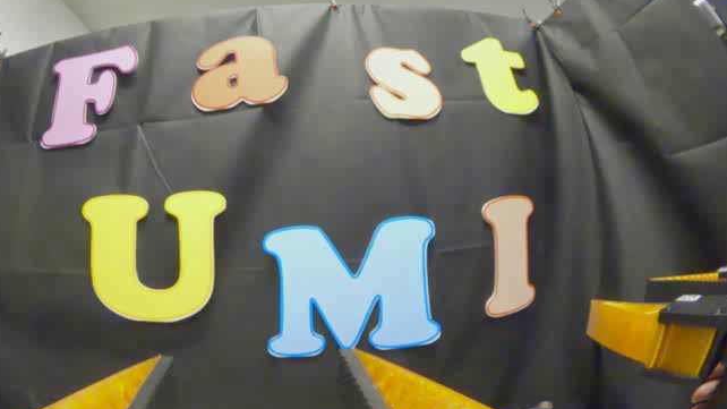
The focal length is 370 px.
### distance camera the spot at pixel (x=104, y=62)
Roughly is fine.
The camera is 776 mm from the spot at pixel (x=104, y=62).

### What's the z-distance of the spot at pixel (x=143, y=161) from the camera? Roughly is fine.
Depth: 726 mm.

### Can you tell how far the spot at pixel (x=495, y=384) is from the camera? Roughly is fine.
I'd estimate 670 mm.

